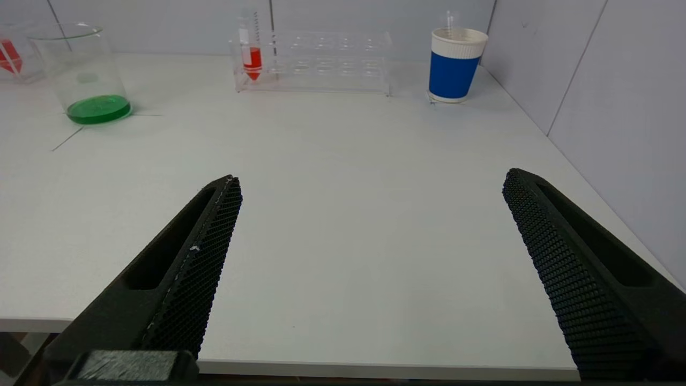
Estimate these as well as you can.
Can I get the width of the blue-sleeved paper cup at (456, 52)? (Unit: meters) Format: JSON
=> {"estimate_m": 0.062}
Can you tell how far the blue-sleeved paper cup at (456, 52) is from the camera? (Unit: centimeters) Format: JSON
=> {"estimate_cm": 46.8}
